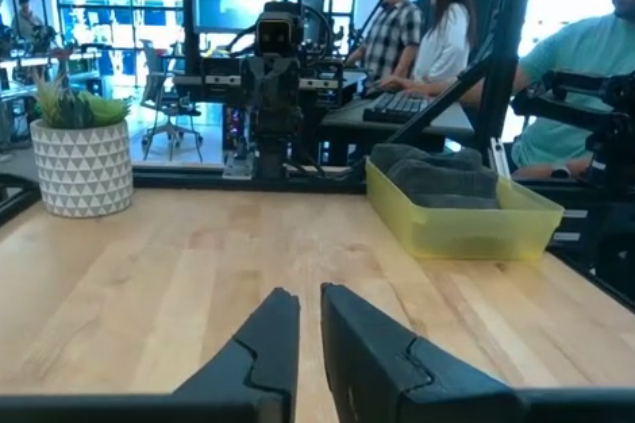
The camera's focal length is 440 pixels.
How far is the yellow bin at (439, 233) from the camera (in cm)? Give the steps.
Actual span ≈ 23.2 cm
Opposite edges: (373, 207), (554, 229)
Span in the image = √((554 - 373)² + (229 - 207)²) = 182 px
Distance = focal length × actual span / span in the image = 440 × 23.2 / 182 = 56.1 cm
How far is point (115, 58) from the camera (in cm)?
452.6
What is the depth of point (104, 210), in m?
0.627
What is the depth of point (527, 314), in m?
0.424
